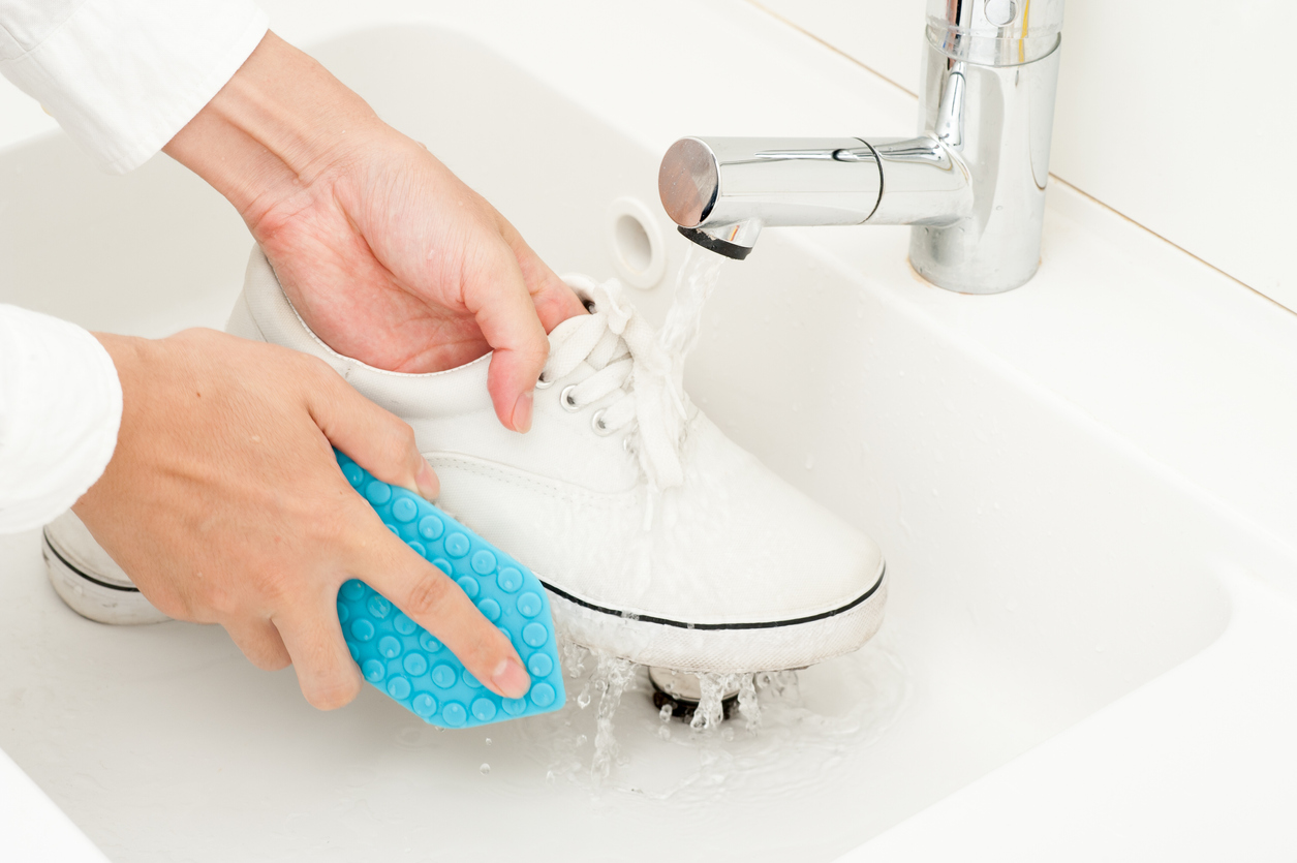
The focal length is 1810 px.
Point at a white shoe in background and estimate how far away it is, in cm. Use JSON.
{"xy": [596, 501], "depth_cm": 56.0}
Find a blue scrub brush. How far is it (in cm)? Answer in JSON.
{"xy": [427, 655], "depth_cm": 53.3}
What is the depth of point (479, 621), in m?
0.519
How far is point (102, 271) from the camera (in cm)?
69.4
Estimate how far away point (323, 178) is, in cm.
57.5
